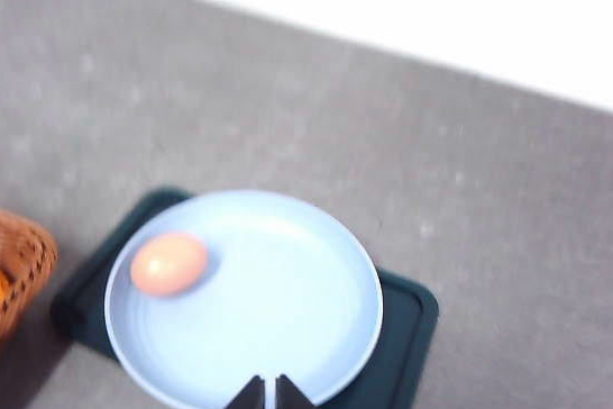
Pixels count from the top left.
Would the egg at 170,263 be right of centre in a horizontally flipped copy of this image?
Yes

Rotating the image by a full turn, which half holds the egg at 170,263, right or left?
Left

